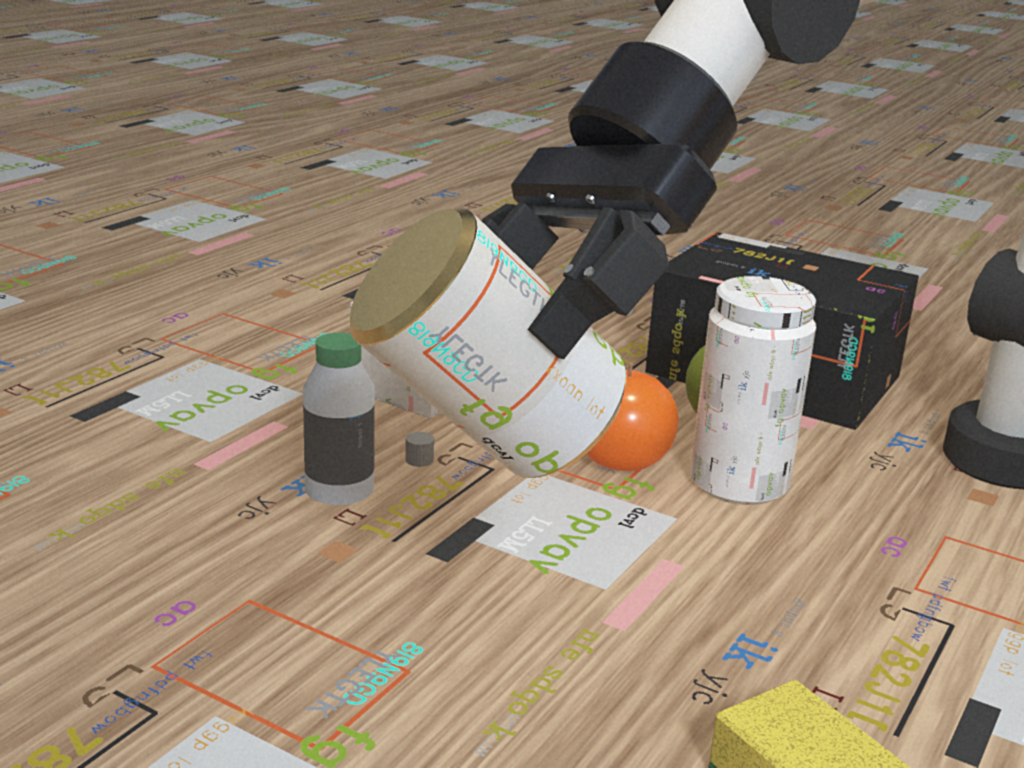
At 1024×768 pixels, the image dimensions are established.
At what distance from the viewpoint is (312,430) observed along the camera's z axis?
33.02 inches

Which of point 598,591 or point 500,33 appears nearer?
point 598,591

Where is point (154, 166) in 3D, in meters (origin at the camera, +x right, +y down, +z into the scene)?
(-0.451, -0.275, 1.593)

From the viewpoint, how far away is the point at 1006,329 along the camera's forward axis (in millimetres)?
900

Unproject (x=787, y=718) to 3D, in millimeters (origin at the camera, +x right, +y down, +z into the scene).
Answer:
(135, 164, 618)

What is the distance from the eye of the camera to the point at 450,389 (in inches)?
21.00

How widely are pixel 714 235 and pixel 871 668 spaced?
1.672 ft

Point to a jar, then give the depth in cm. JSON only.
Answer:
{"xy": [752, 389], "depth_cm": 84.2}

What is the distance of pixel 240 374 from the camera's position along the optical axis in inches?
40.92

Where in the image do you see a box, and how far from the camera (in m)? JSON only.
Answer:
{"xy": [843, 318], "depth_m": 0.975}

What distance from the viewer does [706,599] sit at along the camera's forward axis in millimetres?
775

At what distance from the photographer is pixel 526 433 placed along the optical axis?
547 mm

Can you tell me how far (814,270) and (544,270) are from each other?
334 mm

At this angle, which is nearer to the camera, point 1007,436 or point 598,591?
point 598,591

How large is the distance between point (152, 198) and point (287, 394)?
0.565 m

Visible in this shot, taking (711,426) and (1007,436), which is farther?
(1007,436)

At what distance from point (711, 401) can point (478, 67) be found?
156.3cm

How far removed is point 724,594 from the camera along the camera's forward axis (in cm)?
78.1

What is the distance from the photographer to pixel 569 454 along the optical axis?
55.6 centimetres
